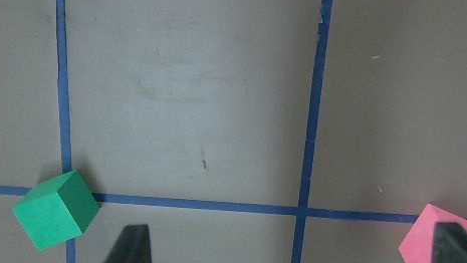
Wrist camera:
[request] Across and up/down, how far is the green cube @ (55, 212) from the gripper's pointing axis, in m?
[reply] It's 0.201 m left and 0.102 m down in the gripper's frame.
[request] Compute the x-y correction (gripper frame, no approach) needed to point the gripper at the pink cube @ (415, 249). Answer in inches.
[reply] To center the pink cube @ (415, 249) on the tool axis, the gripper moves 5.4 in right and 5.8 in down.
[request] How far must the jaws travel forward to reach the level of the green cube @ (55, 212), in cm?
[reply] About 24.9 cm.
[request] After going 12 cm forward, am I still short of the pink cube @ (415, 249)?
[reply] Yes.
